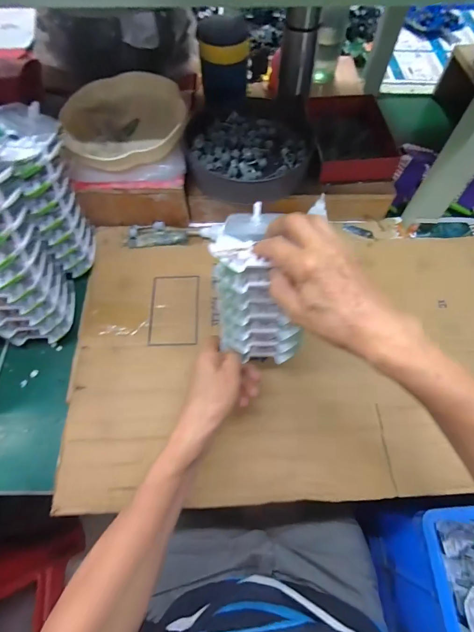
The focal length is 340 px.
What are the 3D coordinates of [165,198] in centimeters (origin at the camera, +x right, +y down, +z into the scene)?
(-11.5, -19.0, 54.3)

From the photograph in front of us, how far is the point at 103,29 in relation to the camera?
565mm

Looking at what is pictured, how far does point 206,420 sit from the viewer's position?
345 millimetres

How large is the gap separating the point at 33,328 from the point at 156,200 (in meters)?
0.270

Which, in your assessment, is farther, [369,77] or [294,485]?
[369,77]

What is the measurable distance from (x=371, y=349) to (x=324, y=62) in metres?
0.698

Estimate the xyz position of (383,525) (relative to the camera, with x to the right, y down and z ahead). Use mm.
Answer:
(263, 377, 604)

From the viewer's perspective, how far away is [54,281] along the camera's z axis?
477 mm

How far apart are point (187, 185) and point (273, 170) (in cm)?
14.3

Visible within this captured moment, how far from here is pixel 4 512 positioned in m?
0.608

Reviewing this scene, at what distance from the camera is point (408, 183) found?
0.641 m

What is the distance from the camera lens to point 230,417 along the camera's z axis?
44.4 cm

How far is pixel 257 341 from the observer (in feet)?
1.411

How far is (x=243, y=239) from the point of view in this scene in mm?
372

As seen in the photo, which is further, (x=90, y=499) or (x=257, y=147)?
(x=257, y=147)

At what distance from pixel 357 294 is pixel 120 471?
356 millimetres

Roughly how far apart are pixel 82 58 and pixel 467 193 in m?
0.739

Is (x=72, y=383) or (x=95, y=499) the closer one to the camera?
(x=95, y=499)

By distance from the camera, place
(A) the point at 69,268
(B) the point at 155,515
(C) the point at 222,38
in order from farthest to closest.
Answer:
1. (C) the point at 222,38
2. (A) the point at 69,268
3. (B) the point at 155,515

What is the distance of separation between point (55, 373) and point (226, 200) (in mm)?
378

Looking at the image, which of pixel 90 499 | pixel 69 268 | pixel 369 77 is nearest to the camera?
pixel 90 499

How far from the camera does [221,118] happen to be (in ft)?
2.037

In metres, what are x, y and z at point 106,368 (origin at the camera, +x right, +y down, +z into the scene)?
(-0.182, 0.073, 0.469)
